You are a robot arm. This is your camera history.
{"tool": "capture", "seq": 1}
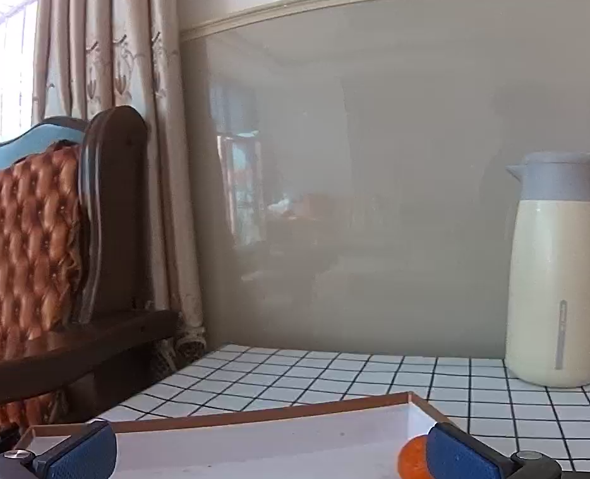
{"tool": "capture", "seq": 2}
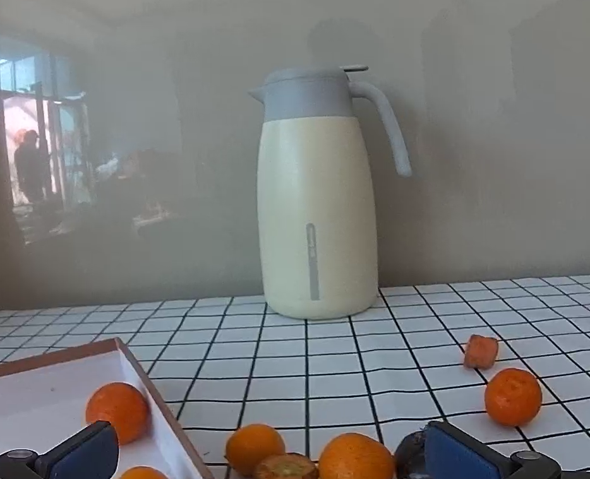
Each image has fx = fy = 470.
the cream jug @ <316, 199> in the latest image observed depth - 48 cm.
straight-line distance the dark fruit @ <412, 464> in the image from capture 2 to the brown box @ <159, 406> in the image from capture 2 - 14 cm.
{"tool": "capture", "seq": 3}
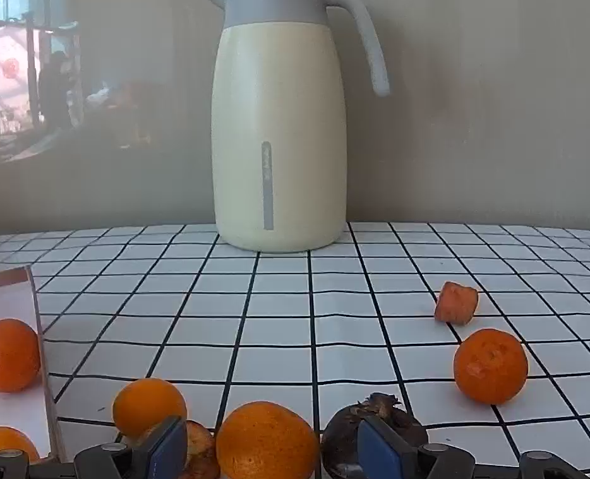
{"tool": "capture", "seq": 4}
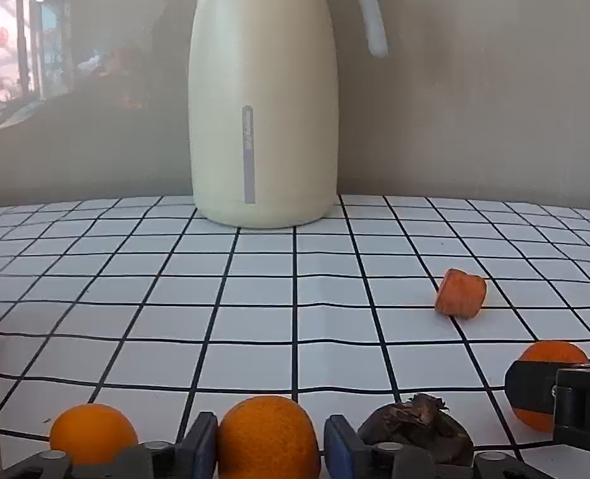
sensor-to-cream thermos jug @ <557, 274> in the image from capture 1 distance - 47 cm.
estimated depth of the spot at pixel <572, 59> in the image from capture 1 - 56 cm.
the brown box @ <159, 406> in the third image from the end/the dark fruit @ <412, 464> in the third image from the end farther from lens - The brown box.
